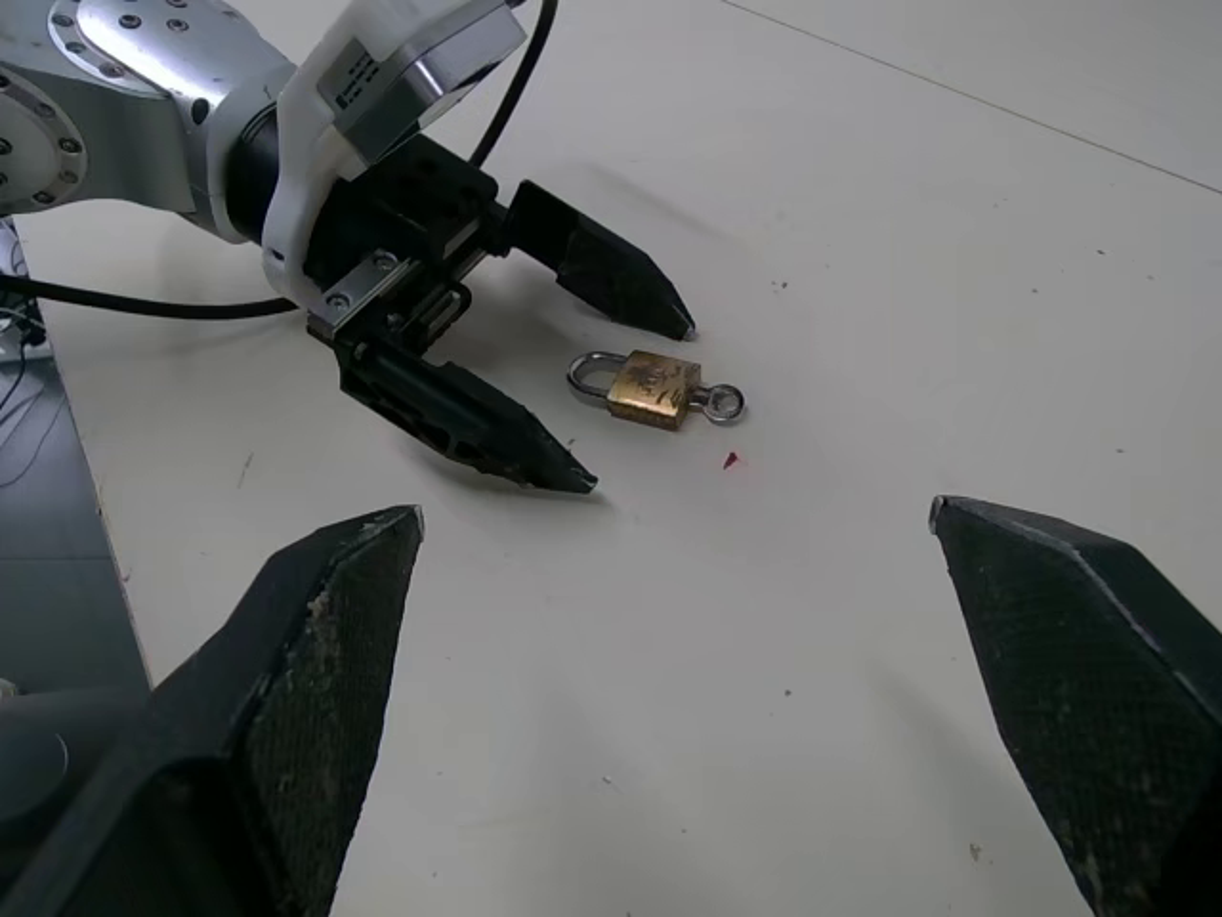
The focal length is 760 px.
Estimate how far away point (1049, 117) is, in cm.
31.1
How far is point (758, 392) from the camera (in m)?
0.23
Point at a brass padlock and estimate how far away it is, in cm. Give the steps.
Location: (652, 392)
Edge pixels: (569, 370), (744, 410)
Span in the image = √((744 - 569)² + (410 - 370)²) = 180 px
Actual span ≈ 5.8 cm
Depth = focal length · actual span / span in the image = 760 · 5.8 / 180 = 24.5 cm
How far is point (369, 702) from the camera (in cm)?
8.2
